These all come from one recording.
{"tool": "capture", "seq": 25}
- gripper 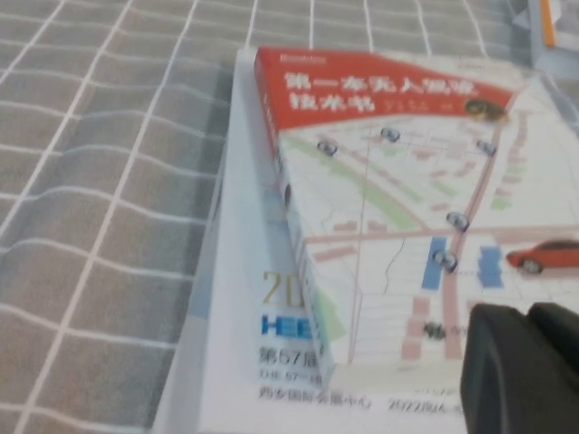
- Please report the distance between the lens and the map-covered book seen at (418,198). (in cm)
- Roughly 30.2 cm.
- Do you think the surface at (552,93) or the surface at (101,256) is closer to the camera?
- The surface at (101,256).
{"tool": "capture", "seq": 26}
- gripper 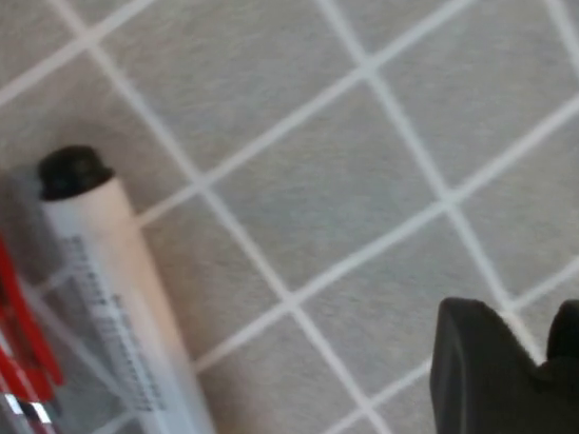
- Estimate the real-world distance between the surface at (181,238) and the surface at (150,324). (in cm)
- Roughly 2.1 cm.
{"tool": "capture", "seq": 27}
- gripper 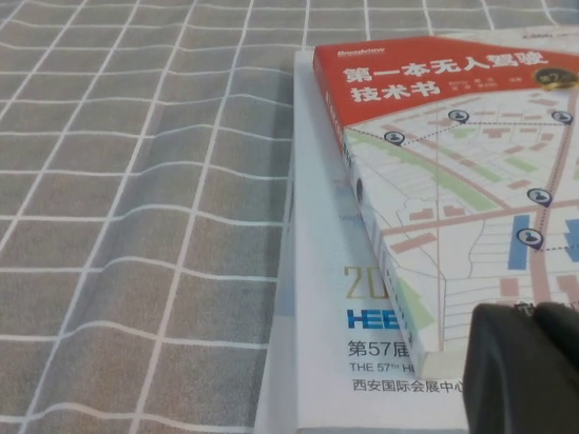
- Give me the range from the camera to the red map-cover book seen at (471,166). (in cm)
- Roughly 30.3 cm.
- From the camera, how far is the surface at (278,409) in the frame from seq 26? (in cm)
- Roughly 16.3 cm.
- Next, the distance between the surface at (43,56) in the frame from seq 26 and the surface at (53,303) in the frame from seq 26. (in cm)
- Roughly 5.4 cm.
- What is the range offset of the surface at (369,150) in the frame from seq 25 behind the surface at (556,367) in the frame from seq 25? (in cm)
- Roughly 23.6 cm.
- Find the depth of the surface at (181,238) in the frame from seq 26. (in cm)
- Roughly 14.5 cm.
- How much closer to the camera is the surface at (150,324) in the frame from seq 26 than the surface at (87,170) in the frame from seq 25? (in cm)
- 19.2 cm.
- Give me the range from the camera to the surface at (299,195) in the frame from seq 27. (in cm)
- Roughly 31.8 cm.
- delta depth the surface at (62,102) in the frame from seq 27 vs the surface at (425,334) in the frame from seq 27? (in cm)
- Roughly 19.5 cm.
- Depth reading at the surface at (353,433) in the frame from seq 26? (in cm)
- Roughly 17.1 cm.
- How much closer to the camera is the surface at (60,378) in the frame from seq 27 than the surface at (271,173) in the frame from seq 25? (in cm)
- 7.8 cm.
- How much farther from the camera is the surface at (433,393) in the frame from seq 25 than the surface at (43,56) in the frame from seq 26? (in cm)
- 11.2 cm.
